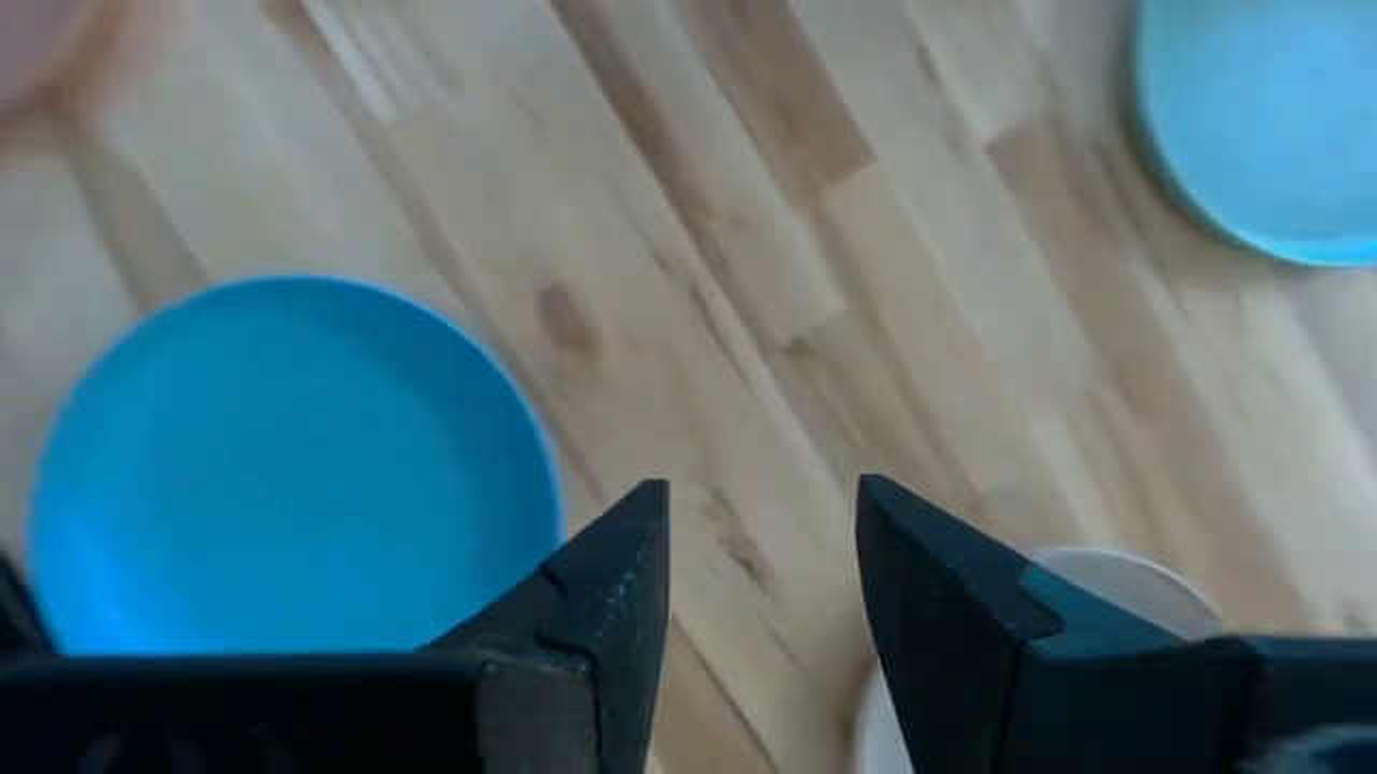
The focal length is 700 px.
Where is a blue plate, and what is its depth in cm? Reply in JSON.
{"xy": [297, 491], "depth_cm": 29.3}
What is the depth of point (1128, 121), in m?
0.311
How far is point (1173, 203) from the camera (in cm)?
31.4
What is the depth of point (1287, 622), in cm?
33.0
